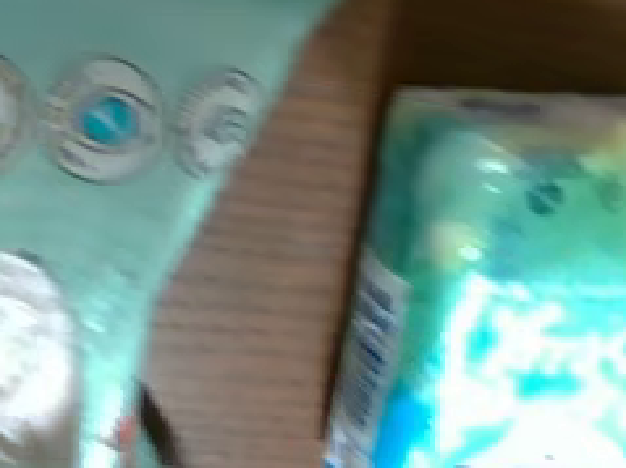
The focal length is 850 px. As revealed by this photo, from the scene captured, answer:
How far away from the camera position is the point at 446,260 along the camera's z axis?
0.128 m

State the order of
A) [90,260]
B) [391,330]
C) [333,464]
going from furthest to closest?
[333,464] > [391,330] > [90,260]

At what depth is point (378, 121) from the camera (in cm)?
14.0

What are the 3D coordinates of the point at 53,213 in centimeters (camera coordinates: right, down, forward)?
(-3.1, -0.3, 9.9)

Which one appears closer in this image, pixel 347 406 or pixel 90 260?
pixel 90 260

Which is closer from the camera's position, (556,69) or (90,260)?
(90,260)

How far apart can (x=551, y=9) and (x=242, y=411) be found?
0.085 m

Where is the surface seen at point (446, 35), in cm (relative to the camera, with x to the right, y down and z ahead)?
(2.0, -3.1, 13.8)

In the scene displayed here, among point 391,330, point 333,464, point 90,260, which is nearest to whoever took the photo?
point 90,260

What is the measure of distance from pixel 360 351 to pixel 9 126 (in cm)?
7.8

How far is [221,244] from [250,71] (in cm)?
4.2

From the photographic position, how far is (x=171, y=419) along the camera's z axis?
152 millimetres

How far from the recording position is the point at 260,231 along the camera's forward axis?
141 mm

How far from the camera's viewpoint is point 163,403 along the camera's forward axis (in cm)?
15.0

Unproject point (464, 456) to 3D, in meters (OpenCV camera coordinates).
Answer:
(0.023, 0.035, 0.143)

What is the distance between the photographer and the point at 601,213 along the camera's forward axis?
0.129 metres

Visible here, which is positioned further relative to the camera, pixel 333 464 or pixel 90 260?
pixel 333 464

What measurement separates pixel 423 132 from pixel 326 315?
40 mm

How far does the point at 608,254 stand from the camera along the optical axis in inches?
5.14

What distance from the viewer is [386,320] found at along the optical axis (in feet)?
0.460

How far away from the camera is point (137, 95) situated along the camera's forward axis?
0.098 m

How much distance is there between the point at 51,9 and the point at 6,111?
1.2 cm
